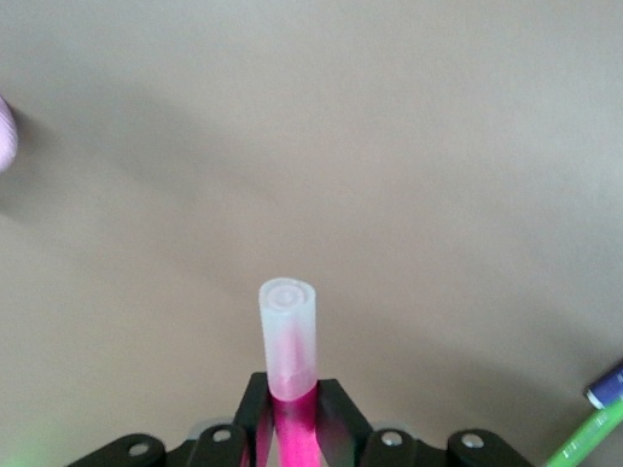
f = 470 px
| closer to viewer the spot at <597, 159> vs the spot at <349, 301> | the spot at <597, 159> |
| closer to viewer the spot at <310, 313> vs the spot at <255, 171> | the spot at <310, 313> |
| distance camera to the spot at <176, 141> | 14.3 inches |
